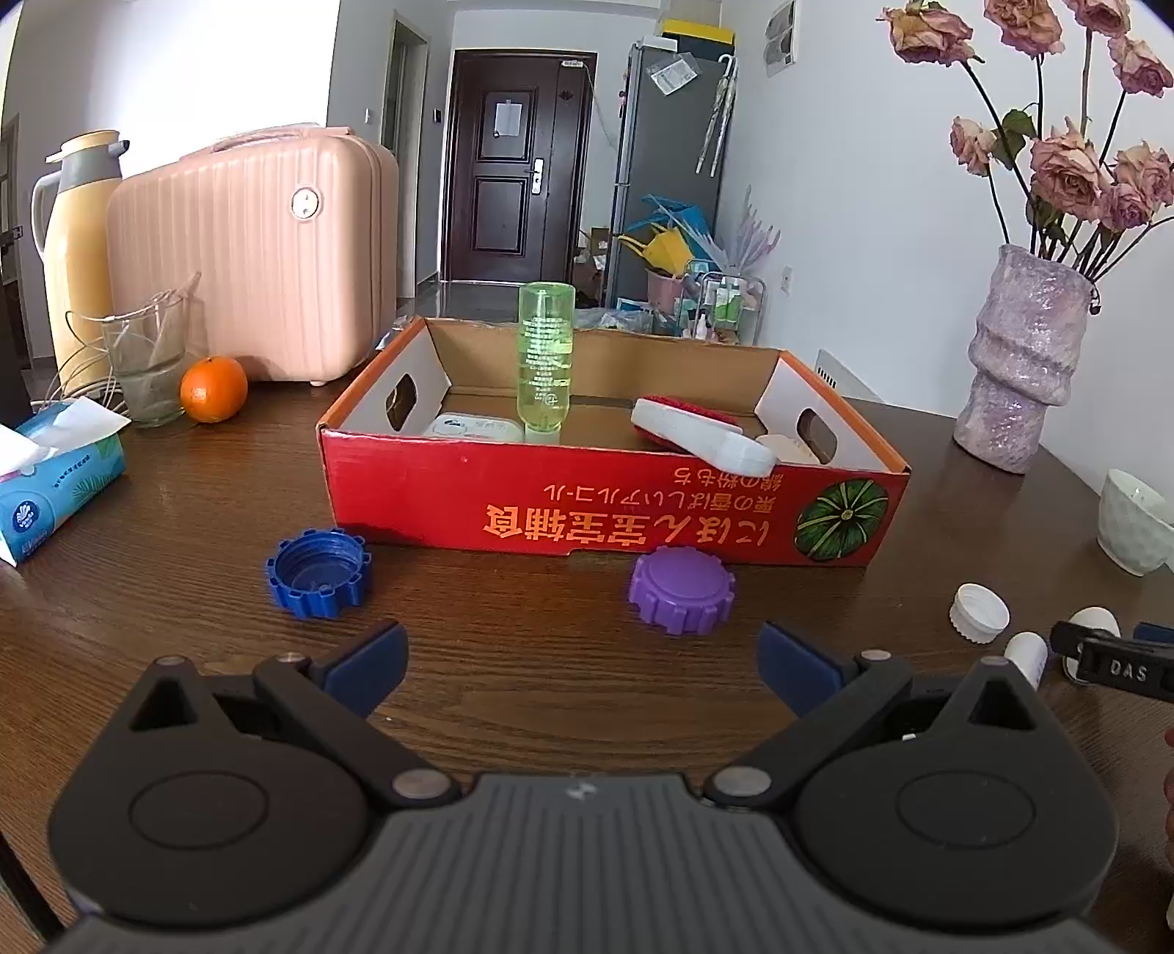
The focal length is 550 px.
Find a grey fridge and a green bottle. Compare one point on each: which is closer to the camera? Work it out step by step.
Grey fridge: pixel (662, 130), depth ~ 241.1 cm
Green bottle: pixel (544, 303), depth ~ 29.2 cm
Compare the depths: 29.2 < 241.1
Answer: green bottle
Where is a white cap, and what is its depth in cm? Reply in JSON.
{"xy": [980, 614], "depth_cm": 25.5}
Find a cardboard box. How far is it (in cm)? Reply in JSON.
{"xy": [605, 488], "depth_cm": 27.0}
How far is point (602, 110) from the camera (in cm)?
367.0
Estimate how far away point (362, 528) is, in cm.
28.1
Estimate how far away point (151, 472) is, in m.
0.323
